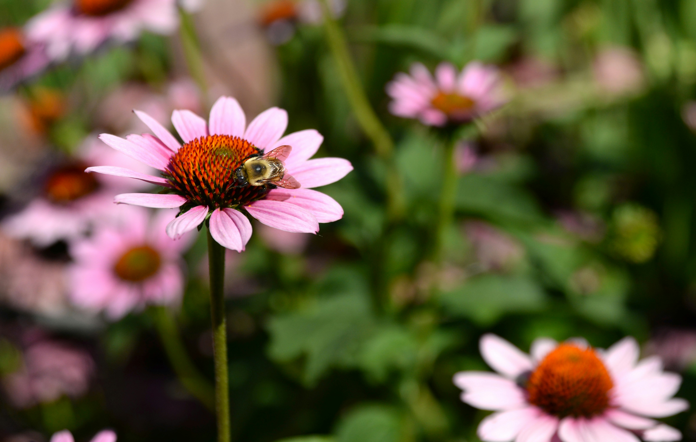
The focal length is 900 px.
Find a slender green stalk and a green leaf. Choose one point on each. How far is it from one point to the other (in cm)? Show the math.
Slender green stalk: pixel (182, 358), depth ~ 43.6 cm
Green leaf: pixel (494, 298), depth ~ 42.4 cm
Offset across the image ~ 15.2 cm
Depth offset = 43.6 - 42.4 = 1.2 cm
Total distance = sqrt(offset across the image**2 + depth offset**2) = sqrt(15.2**2 + 1.2**2) = 15.2 cm
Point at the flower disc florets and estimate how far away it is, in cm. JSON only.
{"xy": [213, 171], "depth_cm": 25.3}
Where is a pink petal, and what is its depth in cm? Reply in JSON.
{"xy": [127, 174], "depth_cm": 24.0}
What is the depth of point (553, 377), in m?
0.28
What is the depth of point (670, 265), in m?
0.52
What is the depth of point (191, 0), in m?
0.42
